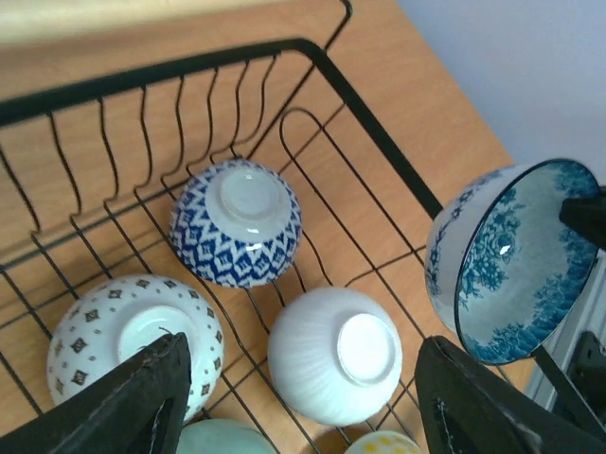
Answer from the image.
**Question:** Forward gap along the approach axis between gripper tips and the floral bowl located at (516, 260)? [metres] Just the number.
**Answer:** 0.143

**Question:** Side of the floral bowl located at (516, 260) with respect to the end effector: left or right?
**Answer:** right

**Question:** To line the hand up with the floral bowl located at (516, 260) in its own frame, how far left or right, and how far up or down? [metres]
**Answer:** right by 0.142, then down by 0.058

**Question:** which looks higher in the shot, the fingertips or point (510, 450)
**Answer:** the fingertips

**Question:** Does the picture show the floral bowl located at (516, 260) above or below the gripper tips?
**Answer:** above

